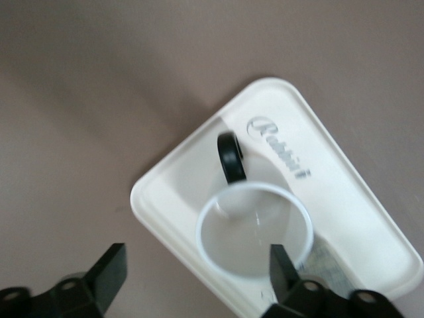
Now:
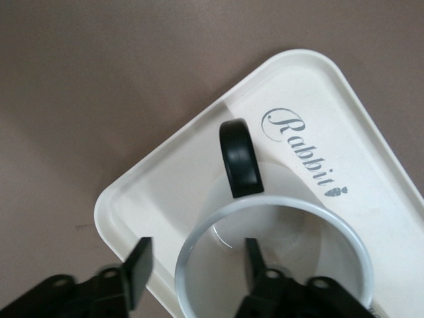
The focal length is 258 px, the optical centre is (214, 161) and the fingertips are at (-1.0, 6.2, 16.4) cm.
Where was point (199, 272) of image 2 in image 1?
[209, 234]
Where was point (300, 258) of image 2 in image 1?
[277, 223]
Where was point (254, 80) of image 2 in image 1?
[240, 99]
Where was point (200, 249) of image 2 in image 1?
[208, 220]
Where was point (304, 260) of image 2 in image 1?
[279, 224]
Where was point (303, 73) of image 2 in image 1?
[274, 93]
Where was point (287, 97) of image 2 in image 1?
[264, 109]
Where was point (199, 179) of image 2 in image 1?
[204, 170]
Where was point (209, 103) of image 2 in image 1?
[209, 117]
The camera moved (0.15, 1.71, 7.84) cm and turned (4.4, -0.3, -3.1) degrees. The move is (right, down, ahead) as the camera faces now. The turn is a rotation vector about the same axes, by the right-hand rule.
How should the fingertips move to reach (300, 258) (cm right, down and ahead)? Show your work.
Match in image 1: (277, 223)
Lens distortion: small
Corrected for the turn = (277, 223) rotated by (-4.4, 0.3, 3.1) degrees = (276, 248)
Parallax in x = 276 - 300 = -24 px
Pixels from centre = 276 - 214 = 62 px
Depth = (focal length · move right - pixels from centre · move ahead) / parallax = (258 · 0.15 - 62 · 7.84) / (-24) = (38.7 - 486.08) / (-24) = -447.38 / (-24) = 18.6 cm
Right of the camera = (x - centre x) · depth / focal length = (300 - 214) · 18.6 / 258 = 6.2 cm
Down from the camera = (y - centre y) · depth / focal length = (258 - 161) · 18.6 / 258 = 7.0 cm
Offset = (right, down, depth) - fingertips = (6.2, 7.0, 18.6) - (-1.0, 6.2, 16.4) = (7.2, 0.8, 2.2) cm
If I closed now, would that point be between the fingertips? no
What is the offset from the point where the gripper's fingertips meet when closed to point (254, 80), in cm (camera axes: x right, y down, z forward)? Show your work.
Match in image 1: (240, 99)
Lens distortion: small
Corrected for the turn = (240, 99) rotated by (-4.4, 0.3, 3.1) degrees = (244, 121)
Parallax in y = 121 - 80 = 41 px
Pixels from centre = 121 - 161 = -40 px
Depth = (focal length · move down - pixels from centre · move ahead) / parallax = (258 · 1.71 - (-40) · 7.84) / 41 = (441.18 - (-313.6)) / 41 = 754.78 / 41 = 18.4 cm
Right of the camera = (x - centre x) · depth / focal length = (254 - 214) · 18.4 / 258 = 2.9 cm
Down from the camera = (y - centre y) · depth / focal length = (80 - 161) · 18.4 / 258 = -5.8 cm
Offset = (right, down, depth) - fingertips = (2.9, -5.8, 18.4) - (-1.0, 6.2, 16.4) = (3.9, -12.0, 2.0) cm
If I closed now, would that point be between the fingertips? no
